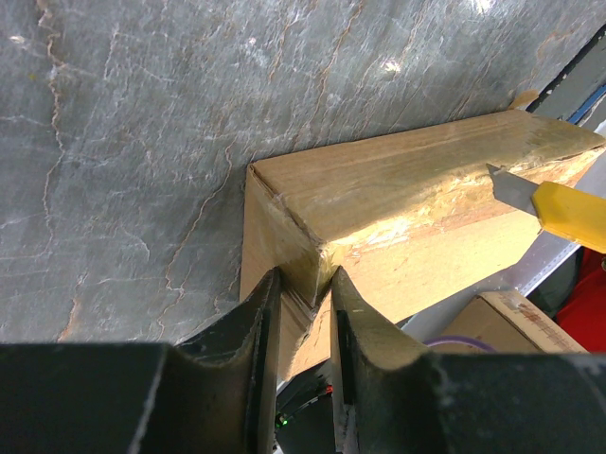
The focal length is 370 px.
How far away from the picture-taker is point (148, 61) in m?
0.099

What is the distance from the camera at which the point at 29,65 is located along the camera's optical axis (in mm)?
86

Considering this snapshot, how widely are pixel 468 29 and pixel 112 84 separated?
5.63 inches

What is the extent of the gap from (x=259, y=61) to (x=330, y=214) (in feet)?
0.176

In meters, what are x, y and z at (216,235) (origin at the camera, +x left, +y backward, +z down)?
(0.039, -0.156, 0.003)

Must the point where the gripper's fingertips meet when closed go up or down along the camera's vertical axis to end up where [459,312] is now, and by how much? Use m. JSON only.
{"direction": "down", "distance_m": 0.086}

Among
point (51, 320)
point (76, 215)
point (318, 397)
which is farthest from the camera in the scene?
point (318, 397)

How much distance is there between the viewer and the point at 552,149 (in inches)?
6.96

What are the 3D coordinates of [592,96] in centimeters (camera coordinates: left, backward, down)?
(-20.8, -27.0, -9.7)

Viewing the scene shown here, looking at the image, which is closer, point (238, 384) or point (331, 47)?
point (238, 384)

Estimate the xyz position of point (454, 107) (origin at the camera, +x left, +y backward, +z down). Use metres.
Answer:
(-0.075, -0.190, -0.062)

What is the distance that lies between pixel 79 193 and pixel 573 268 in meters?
0.947

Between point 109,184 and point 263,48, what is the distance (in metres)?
0.064

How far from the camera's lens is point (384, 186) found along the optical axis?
13.7 cm

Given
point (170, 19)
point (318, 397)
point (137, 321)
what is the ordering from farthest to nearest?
point (318, 397) → point (137, 321) → point (170, 19)

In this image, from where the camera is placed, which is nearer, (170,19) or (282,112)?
(170,19)

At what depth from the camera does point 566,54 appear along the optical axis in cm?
21.7

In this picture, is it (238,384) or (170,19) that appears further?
(170,19)

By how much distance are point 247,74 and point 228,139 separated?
2.3 centimetres

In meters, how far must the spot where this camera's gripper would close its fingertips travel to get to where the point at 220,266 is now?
0.044

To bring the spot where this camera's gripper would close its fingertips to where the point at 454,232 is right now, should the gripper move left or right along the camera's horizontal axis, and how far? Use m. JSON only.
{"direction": "right", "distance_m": 0.070}

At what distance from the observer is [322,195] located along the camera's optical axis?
128 millimetres

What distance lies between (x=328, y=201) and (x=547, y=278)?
834 millimetres

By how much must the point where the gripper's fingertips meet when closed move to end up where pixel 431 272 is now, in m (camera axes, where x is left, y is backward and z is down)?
(-0.065, -0.041, 0.004)

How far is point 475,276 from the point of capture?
9.02 inches

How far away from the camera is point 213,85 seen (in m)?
0.114

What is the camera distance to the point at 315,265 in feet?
0.385
